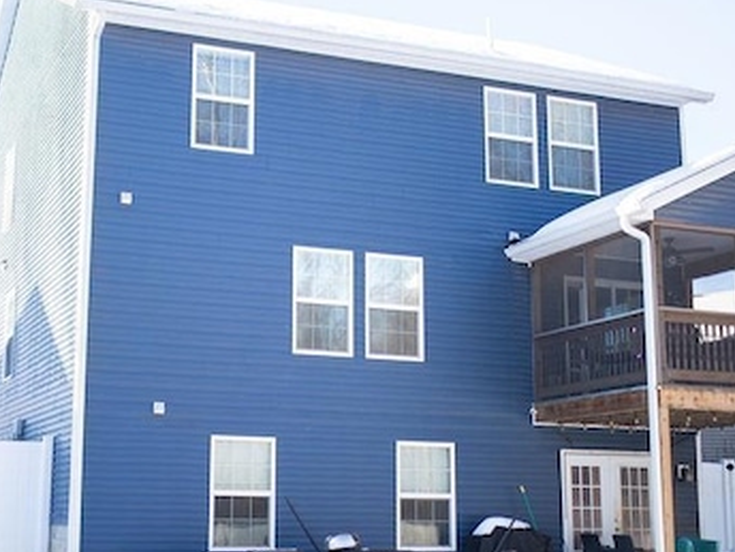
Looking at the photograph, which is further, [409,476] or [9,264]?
[9,264]

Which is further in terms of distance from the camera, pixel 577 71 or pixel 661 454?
pixel 577 71

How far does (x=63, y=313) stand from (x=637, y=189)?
7.73 metres

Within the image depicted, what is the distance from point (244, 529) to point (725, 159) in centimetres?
782

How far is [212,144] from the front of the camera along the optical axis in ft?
54.6

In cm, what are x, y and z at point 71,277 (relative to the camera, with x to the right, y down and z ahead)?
(-390, 1, 1608)

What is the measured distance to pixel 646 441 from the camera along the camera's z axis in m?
18.9

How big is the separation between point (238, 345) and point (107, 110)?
3540 mm

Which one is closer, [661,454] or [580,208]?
[661,454]

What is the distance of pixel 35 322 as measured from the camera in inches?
719

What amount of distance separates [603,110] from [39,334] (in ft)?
30.5

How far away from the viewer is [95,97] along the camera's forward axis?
1594 centimetres

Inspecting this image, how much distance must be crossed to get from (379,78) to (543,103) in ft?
9.14

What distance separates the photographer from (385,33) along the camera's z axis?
19715mm

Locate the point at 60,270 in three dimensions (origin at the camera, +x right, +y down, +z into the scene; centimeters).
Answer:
(-423, -7, 1681)

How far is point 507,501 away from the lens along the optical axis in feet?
58.3

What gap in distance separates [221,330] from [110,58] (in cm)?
388

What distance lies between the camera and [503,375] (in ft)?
59.1

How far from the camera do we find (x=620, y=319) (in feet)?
53.8

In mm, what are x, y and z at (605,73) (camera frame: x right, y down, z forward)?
(3698, -3153, 19702)

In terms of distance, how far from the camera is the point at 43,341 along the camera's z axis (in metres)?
17.5
